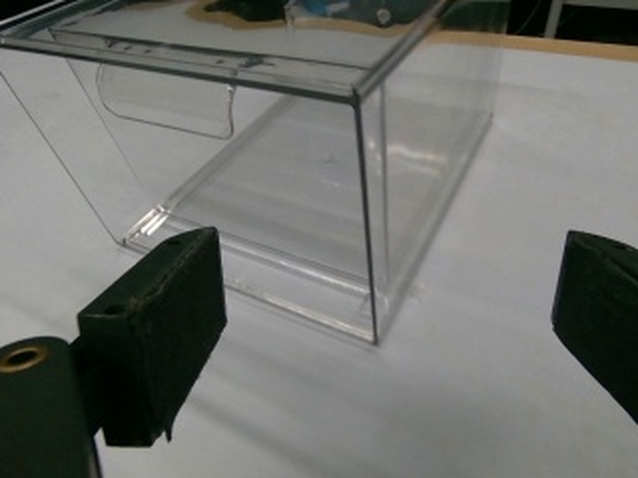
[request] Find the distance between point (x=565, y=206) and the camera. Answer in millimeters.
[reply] approx. 219 millimeters
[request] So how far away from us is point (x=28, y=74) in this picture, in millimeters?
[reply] approx. 174 millimeters
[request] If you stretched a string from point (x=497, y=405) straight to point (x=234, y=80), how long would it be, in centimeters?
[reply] approx. 14.2 centimeters
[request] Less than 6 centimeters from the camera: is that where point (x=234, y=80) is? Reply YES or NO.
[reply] NO
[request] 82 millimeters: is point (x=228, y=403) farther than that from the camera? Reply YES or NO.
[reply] YES
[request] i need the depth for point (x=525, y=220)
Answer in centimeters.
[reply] approx. 21.7 centimeters
